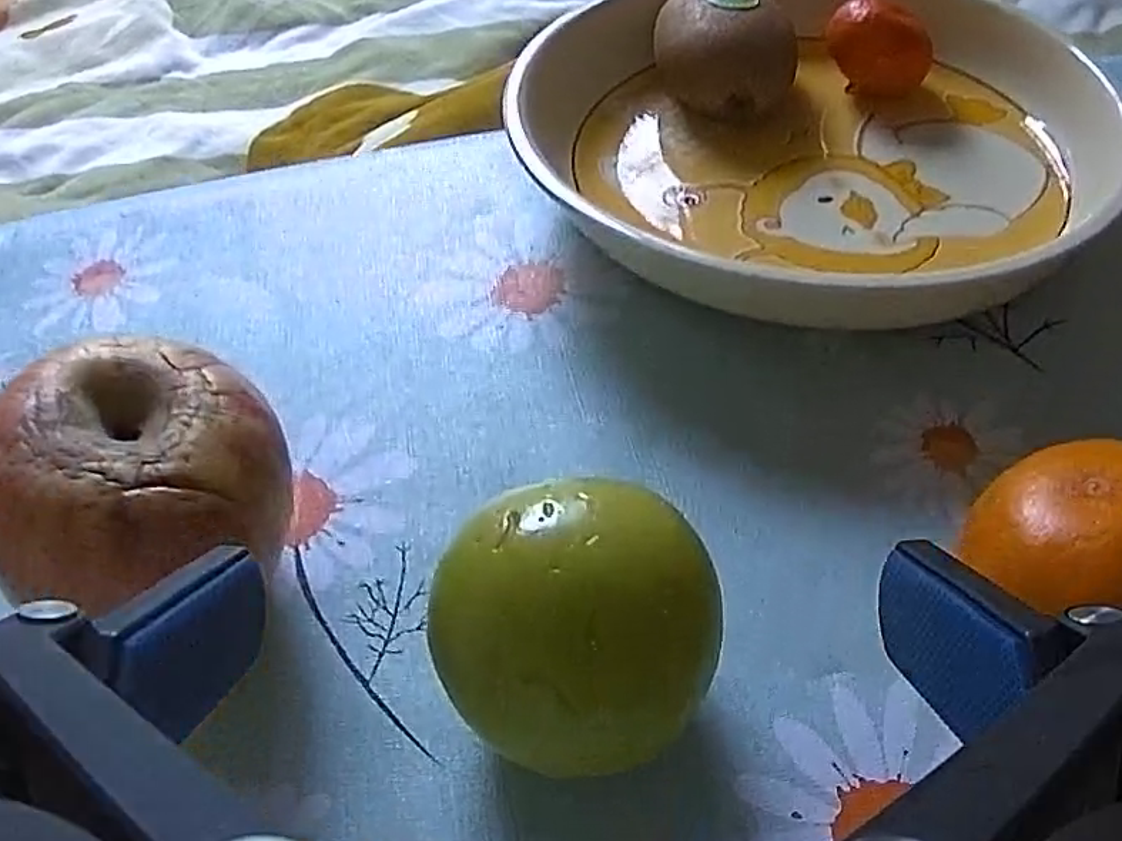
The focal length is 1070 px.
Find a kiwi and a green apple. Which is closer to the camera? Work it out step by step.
Kiwi: pixel (724, 44), depth: about 33.9 cm
Green apple: pixel (572, 625), depth: about 17.1 cm
Comparison: 17.1 < 33.9
Closer to the camera: green apple
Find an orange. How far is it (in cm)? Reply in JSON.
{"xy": [1097, 543], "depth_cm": 17.7}
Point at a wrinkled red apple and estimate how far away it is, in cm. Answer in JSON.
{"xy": [129, 478], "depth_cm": 18.7}
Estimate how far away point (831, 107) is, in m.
0.363
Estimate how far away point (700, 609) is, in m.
0.182
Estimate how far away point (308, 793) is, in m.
0.195
